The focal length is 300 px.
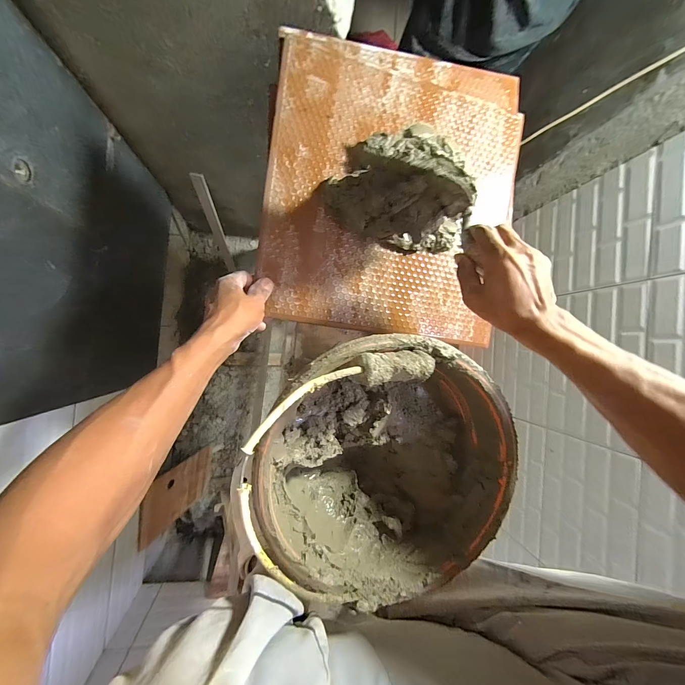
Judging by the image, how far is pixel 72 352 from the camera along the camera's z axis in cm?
64.1

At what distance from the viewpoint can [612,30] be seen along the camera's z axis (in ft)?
2.732

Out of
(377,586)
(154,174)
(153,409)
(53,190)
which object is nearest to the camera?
(153,409)

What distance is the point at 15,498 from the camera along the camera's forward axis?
0.185 meters

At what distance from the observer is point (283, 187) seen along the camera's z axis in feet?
1.426

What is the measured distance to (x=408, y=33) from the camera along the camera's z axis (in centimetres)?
78.1

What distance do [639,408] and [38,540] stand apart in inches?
17.56

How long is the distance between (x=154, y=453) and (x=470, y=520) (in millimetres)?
336

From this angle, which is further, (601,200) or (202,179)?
(202,179)

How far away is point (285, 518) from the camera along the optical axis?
0.969 ft

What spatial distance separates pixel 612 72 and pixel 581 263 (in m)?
0.523

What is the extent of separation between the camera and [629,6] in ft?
2.586

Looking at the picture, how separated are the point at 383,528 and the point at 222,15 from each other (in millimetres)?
785

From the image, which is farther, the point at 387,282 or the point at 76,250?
the point at 76,250

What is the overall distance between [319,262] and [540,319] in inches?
11.48

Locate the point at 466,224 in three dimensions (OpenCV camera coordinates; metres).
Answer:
(0.148, -0.141, 0.362)

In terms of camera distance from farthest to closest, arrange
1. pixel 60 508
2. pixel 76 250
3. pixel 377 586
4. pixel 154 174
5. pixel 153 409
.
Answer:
pixel 154 174, pixel 76 250, pixel 377 586, pixel 153 409, pixel 60 508

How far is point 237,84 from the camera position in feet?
1.990

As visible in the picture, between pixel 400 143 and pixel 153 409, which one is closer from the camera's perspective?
pixel 153 409

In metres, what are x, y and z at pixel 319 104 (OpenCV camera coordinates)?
(-0.034, -0.346, 0.440)

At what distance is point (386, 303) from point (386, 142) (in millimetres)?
231

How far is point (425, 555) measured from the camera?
1.130 feet

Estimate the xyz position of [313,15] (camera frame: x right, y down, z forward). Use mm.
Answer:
(-44, -497, 460)
